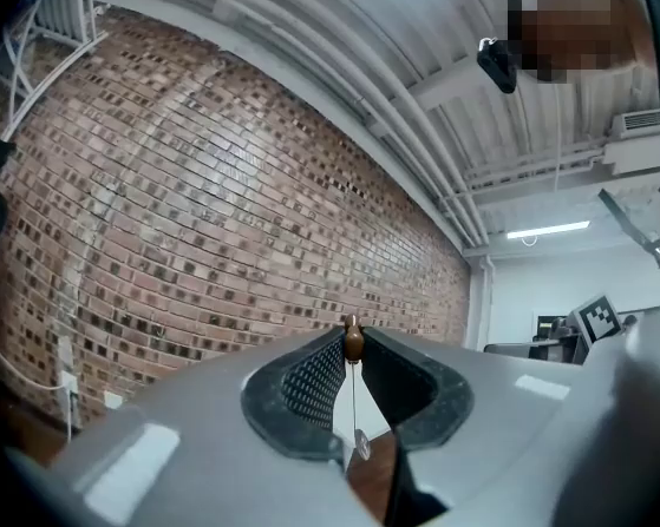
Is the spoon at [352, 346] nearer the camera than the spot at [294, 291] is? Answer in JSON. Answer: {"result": true}
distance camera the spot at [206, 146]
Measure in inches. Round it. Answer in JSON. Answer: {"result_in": 26}
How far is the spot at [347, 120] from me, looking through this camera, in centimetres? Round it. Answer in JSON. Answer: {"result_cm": 120}
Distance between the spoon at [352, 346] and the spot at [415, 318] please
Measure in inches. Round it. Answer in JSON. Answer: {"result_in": 73}
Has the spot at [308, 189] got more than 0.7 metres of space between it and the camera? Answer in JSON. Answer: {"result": true}
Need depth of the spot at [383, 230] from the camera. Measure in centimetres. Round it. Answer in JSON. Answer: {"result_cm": 140}
